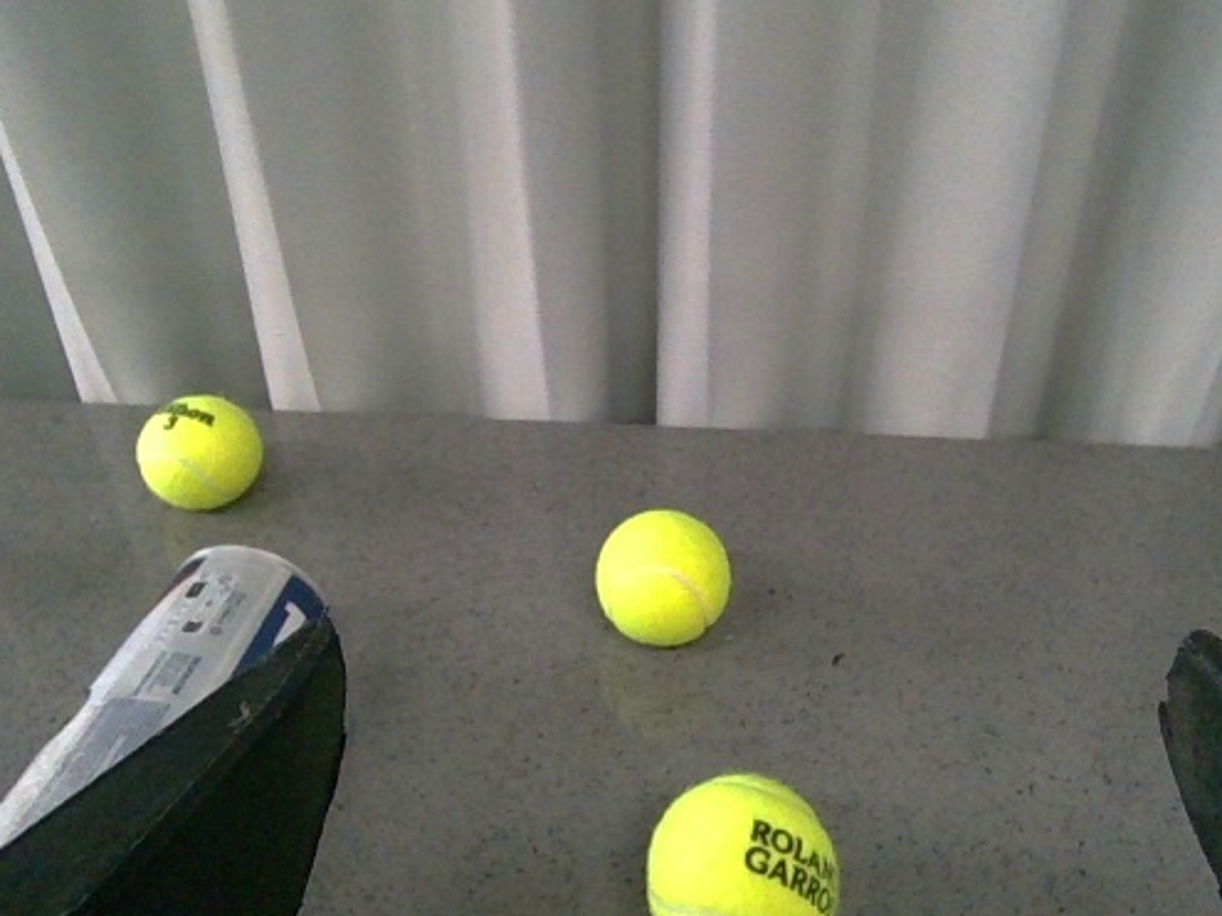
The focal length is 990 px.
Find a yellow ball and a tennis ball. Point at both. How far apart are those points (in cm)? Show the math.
Yellow ball: pixel (198, 450), depth ≈ 56.4 cm
Tennis ball: pixel (741, 862), depth ≈ 32.4 cm
Difference in the image plane ≈ 32.1 cm
Depth difference = 56.4 - 32.4 = 24.0 cm
Straight-line distance = √(difference in the image plane² + depth difference²) = √(32.1² + 24.0²) = 40.1 cm
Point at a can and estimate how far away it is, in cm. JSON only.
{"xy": [230, 603], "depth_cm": 41.9}
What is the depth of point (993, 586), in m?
0.546
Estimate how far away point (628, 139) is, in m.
0.619
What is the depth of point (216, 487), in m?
0.577
